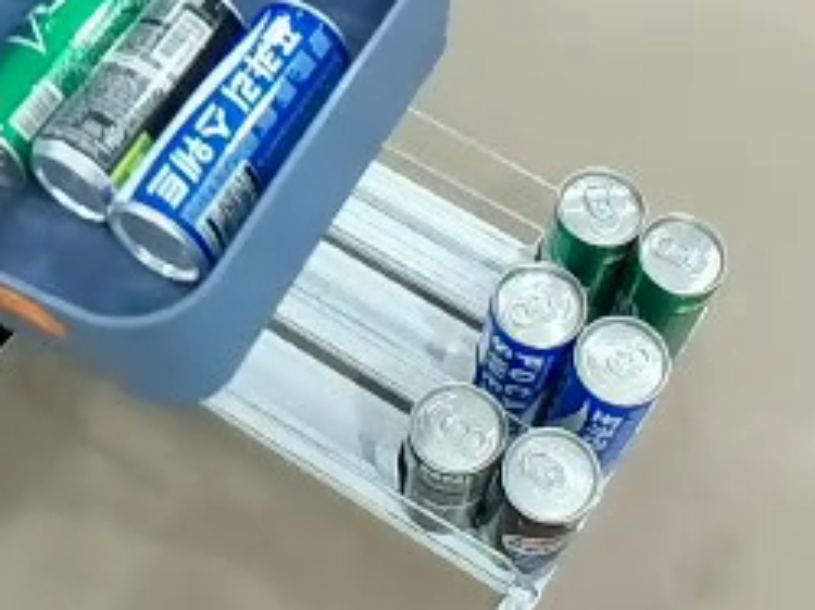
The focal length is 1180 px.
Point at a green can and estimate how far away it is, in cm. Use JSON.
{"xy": [63, 37], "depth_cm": 56.3}
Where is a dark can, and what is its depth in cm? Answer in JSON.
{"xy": [187, 27], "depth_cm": 56.1}
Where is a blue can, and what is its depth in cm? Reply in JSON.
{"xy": [614, 380], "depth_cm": 59.3}
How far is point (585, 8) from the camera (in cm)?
88.3
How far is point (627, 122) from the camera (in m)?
0.83
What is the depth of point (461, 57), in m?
0.86
